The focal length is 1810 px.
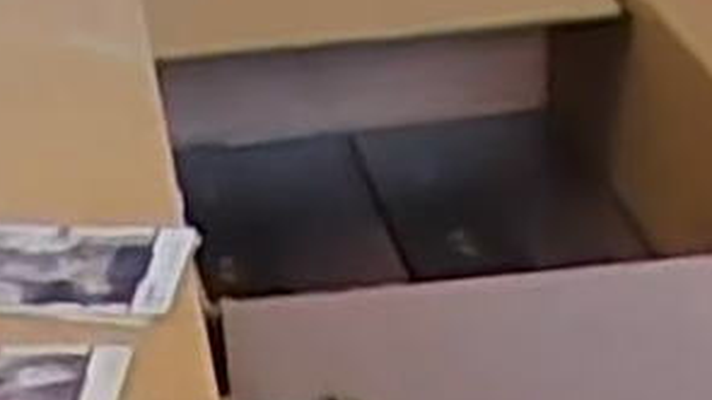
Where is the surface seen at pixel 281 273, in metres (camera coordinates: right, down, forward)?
(-0.068, 0.067, 1.648)

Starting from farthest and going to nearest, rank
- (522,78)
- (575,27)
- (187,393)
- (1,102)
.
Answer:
(522,78) > (575,27) > (1,102) > (187,393)

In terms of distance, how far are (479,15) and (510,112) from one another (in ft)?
0.76

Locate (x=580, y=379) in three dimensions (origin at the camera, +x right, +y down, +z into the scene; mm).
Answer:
(132, 106, 1063)

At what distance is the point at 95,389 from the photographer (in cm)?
64.6

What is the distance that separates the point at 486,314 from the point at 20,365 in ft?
1.37

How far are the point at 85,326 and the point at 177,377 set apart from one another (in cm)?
5.7

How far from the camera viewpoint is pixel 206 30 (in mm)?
1388

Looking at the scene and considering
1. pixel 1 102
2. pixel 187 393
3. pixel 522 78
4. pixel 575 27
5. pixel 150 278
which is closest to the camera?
pixel 187 393

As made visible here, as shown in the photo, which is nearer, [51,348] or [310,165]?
[51,348]

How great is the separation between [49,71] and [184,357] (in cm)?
31.4

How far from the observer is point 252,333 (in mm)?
1044

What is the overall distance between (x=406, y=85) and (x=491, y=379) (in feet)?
1.90

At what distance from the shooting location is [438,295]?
3.405 ft

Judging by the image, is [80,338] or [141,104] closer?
[80,338]

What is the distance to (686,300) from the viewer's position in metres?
1.06

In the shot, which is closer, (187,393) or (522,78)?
(187,393)

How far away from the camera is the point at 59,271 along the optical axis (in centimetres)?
73.4

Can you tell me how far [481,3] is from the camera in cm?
142.3

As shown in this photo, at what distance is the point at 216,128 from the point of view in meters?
1.67

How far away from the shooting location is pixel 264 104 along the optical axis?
1608mm

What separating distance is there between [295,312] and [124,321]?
345 millimetres

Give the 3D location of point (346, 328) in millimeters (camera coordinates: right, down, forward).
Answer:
(-6, 74, 1037)
